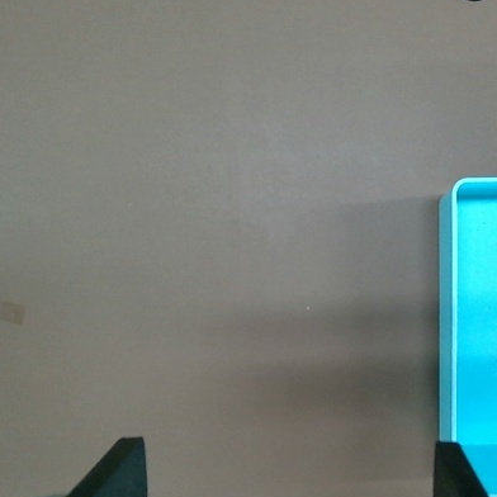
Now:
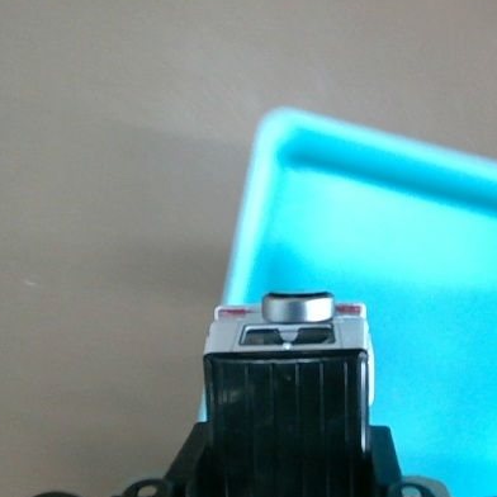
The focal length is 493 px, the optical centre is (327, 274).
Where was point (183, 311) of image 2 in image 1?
[399, 302]
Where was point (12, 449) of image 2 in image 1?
[316, 410]
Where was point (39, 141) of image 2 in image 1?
[300, 227]
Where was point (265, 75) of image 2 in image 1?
[415, 157]
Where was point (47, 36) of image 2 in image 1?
[293, 169]
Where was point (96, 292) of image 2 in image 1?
[347, 303]
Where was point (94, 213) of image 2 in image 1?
[337, 259]
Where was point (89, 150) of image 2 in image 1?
[327, 224]
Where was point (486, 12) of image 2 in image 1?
out of view
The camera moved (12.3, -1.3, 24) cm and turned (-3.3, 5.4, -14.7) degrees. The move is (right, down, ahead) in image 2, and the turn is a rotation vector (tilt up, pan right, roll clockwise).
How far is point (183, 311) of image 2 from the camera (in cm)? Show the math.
In image 1: (399, 302)
Lens distortion: small
Corrected for the turn = (399, 302) rotated by (3.3, -5.4, 14.7) degrees = (347, 285)
Shift in x = 347 - 183 = 164 px
Pixels from centre = 347 - 327 = 20 px
Depth = (focal length * move right - pixels from centre * move ahead) / shift = (493 * 12.3 - 20 * 24) / 164 = (6063.9 - 480) / 164 = 5583.9 / 164 = 34.0 cm
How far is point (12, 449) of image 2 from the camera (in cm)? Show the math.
In image 1: (316, 410)
Lens distortion: too large to triangulate
Estimated depth: about 35.0 cm
